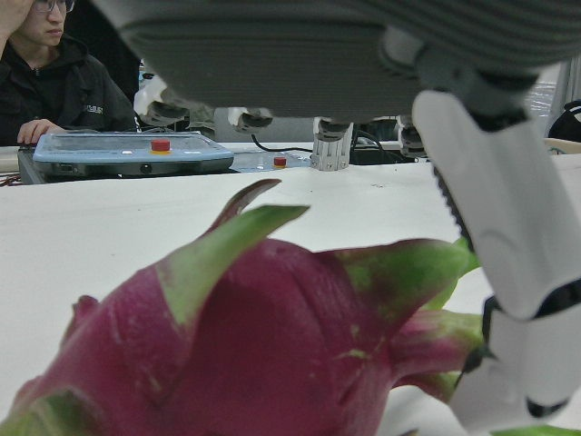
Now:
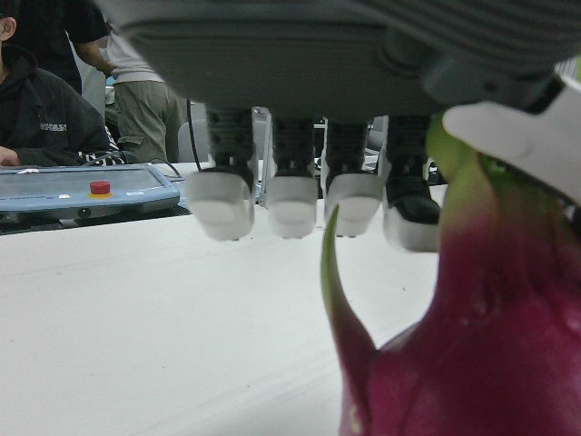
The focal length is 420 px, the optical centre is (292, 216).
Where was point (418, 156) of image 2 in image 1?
out of view
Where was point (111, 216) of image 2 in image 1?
[170, 174]
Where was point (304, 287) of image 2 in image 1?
[375, 226]
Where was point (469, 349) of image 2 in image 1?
out of view
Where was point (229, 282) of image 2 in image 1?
[301, 220]
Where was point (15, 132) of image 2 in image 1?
[61, 111]
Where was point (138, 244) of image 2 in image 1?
[205, 191]
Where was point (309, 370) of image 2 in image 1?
hidden
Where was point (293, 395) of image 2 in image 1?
hidden
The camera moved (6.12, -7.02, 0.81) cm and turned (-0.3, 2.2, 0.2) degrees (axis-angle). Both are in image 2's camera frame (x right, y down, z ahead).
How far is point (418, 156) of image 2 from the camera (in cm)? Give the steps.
Match in image 1: out of view, so can't triangulate
Estimated depth ≈ 14.0 cm
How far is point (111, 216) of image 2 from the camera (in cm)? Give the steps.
Match in image 1: (170, 174)
Lens distortion: small
Without the rotation = (170, 174) rotated by (0.3, -2.2, -0.2) degrees = (152, 172)
Shift in y = 172 - 216 = -44 px
Pixels from centre = 172 - 216 = -44 px
Depth = (focal length × move down - pixels from centre × move ahead) / shift = (420 × (-7.02) - (-44) × 0.81) / (-44) = (-2948.4 - (-35.64)) / (-44) = -2912.76 / (-44) = 66.2 cm
